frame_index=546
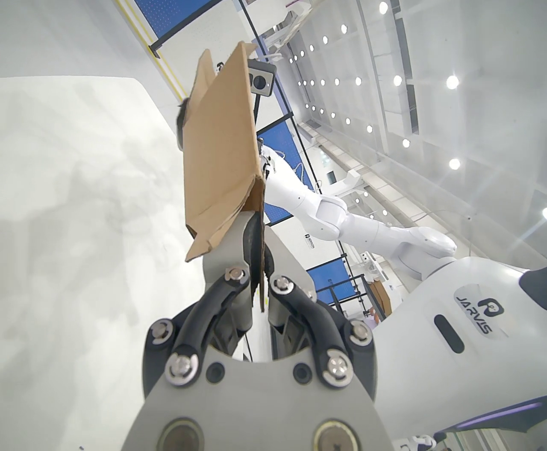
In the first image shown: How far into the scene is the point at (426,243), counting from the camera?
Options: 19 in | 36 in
19 in

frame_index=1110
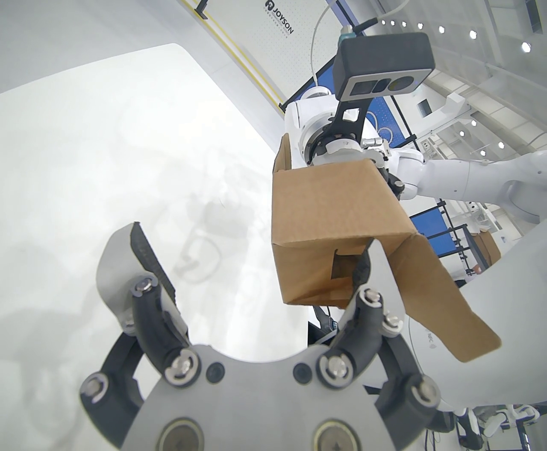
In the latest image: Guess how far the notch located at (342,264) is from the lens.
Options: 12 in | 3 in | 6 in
6 in

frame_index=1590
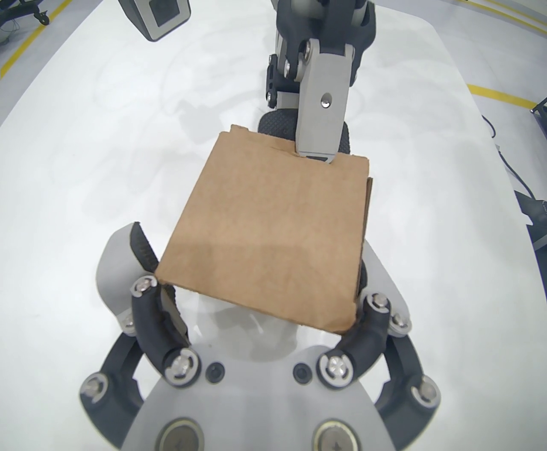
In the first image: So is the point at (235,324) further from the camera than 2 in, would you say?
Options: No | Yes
Yes

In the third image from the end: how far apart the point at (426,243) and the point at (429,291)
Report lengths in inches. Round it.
5 in

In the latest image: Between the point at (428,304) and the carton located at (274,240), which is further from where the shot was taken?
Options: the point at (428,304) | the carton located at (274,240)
the point at (428,304)

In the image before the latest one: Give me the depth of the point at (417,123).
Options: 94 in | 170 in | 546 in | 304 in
170 in

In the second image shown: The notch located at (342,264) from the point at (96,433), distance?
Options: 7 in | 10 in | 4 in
10 in

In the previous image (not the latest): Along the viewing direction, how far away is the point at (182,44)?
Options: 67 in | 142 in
67 in

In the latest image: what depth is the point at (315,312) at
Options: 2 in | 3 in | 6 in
3 in

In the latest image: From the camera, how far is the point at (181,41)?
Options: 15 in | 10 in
10 in

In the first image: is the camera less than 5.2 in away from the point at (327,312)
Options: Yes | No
Yes

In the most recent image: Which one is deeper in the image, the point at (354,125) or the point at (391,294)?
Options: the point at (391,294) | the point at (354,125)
the point at (354,125)

